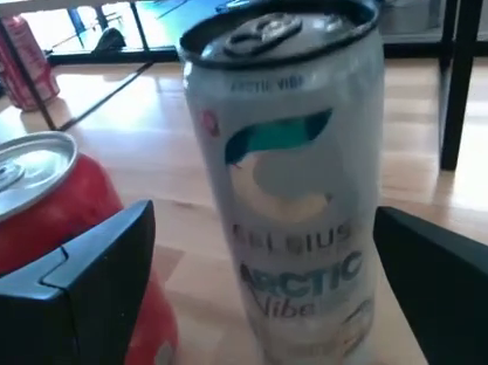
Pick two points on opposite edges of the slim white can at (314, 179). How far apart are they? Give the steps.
True size ≈ 5.1 cm
Endpoints: (212, 185), (378, 176)
Size in the image = √((378 - 212)² + (185 - 176)²) = 166 px
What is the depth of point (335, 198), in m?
0.108
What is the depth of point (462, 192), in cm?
25.4
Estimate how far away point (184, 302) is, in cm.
22.2
